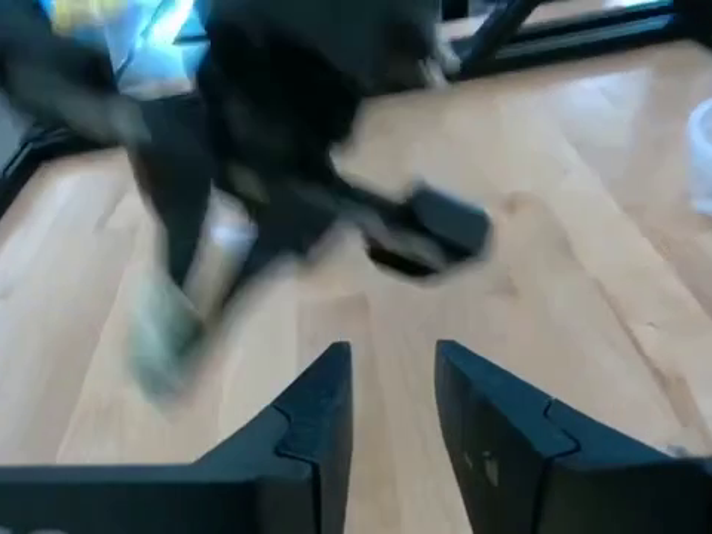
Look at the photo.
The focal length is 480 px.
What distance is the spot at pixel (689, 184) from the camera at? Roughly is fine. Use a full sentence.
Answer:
Relative to the camera, the spot at pixel (689, 184) sits at a depth of 35 cm.
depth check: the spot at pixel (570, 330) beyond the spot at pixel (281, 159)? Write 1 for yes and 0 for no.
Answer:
1
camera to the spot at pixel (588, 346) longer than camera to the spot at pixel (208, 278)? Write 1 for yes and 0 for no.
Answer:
1
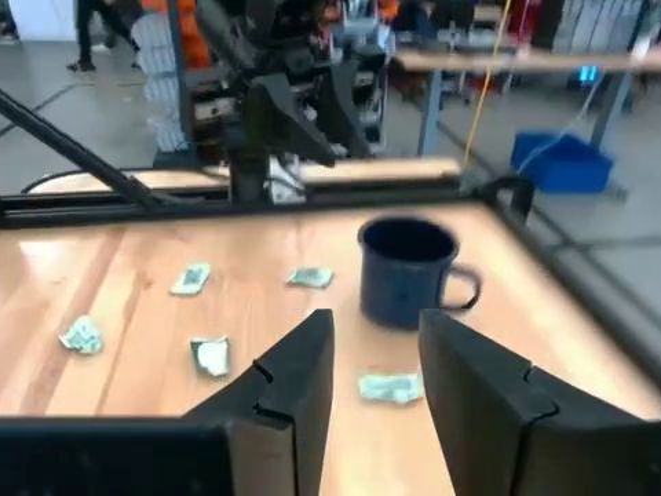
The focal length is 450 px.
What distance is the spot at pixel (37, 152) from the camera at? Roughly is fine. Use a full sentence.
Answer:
Relative to the camera, the spot at pixel (37, 152) sits at a depth of 273 cm.
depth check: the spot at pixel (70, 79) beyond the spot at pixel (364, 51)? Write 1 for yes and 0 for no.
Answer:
1
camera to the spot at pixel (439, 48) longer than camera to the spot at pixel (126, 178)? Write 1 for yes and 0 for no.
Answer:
1
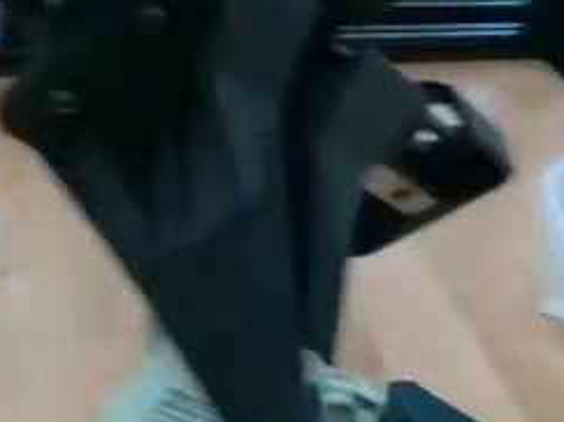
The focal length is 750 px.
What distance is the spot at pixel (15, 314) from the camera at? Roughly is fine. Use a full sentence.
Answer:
Relative to the camera, the spot at pixel (15, 314) sits at a depth of 32 cm.
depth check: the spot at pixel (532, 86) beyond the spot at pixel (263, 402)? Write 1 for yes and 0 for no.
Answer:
1
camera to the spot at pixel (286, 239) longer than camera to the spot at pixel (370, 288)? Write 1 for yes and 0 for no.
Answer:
0
